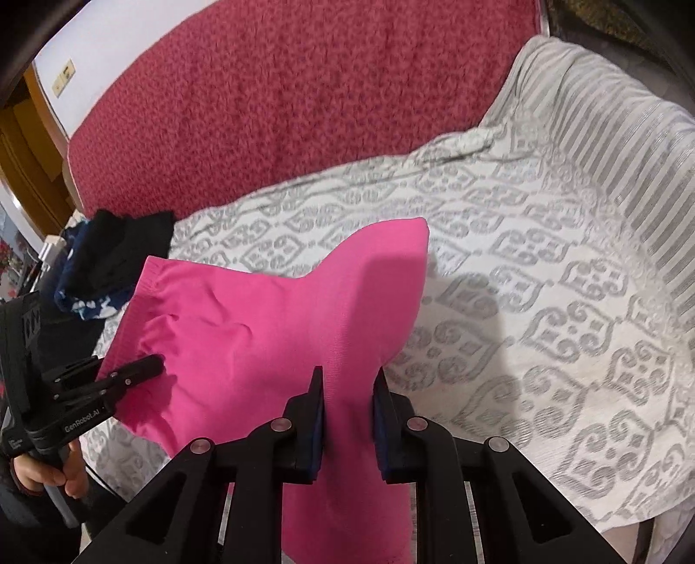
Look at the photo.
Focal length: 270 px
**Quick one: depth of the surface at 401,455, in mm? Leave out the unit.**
68

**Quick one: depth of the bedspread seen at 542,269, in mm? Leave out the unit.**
238

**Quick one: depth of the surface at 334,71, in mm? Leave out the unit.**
318

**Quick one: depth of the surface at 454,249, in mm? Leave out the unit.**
291

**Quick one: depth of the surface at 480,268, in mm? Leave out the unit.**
263

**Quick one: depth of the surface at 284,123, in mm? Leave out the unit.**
385

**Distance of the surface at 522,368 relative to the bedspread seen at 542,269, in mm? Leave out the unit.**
128

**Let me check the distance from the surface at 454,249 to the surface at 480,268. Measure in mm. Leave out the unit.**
43

